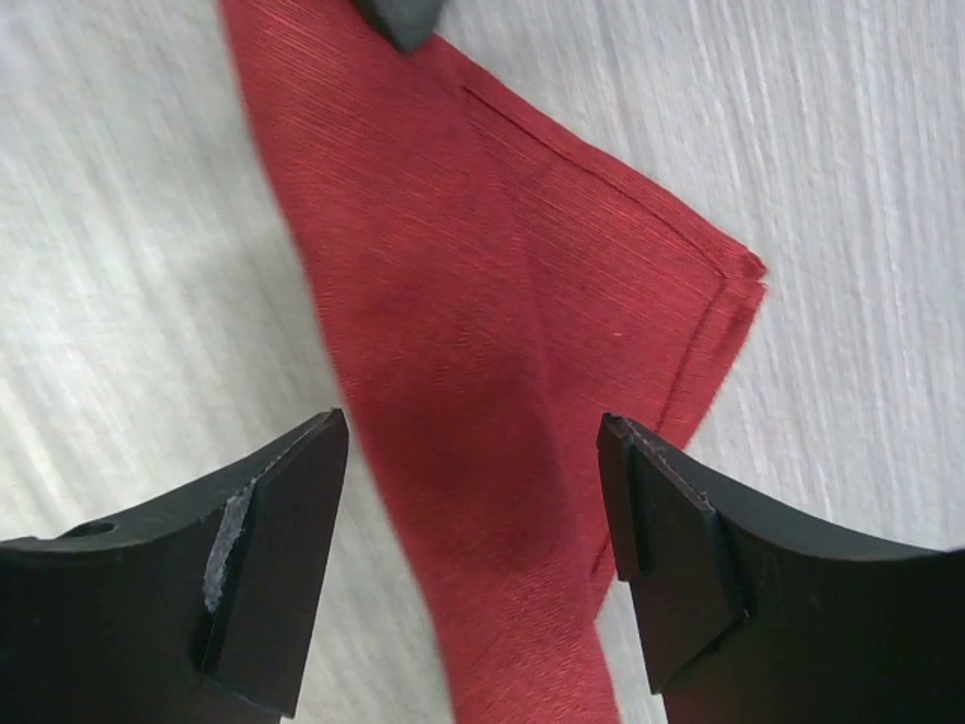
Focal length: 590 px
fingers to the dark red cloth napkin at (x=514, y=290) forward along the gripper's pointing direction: 4.6cm.
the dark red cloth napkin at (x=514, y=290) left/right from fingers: 1.1cm to the right.
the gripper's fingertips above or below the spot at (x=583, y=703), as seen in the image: Above.
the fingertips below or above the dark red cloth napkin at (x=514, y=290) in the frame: Below.
